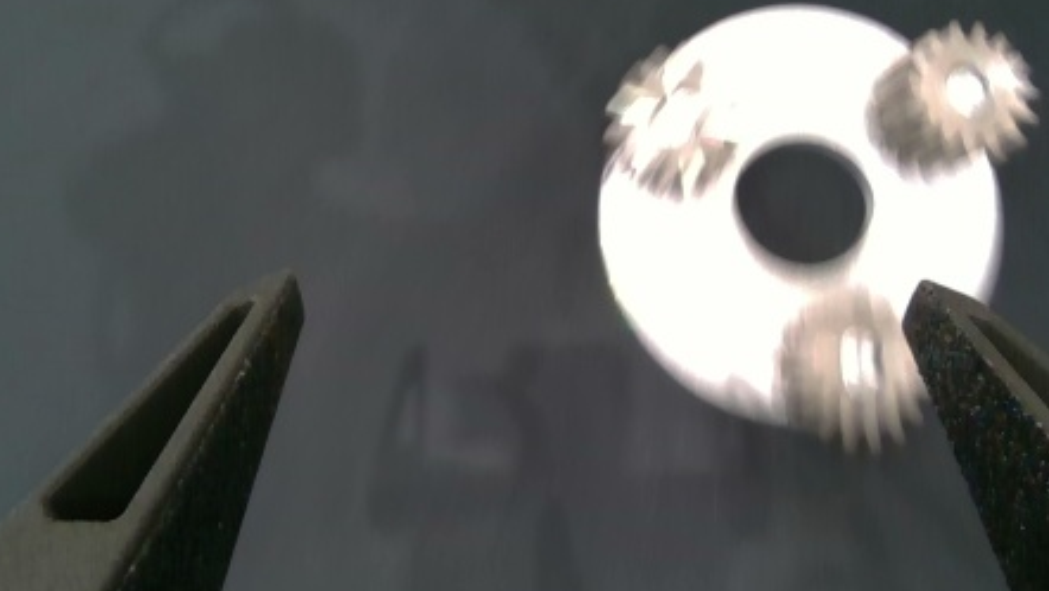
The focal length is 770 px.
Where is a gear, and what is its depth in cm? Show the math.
Location: (950, 110)
Opposite edges: (954, 22), (954, 162)
Size in pixels = 162 - 22 = 140 px
Actual size ≈ 4.4 cm
Depth = focal length * actual size / size in pixels = 770 * 4.4 / 140 = 24.2 cm
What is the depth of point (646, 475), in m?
0.27
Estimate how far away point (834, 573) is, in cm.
26.8
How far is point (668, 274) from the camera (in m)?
0.26
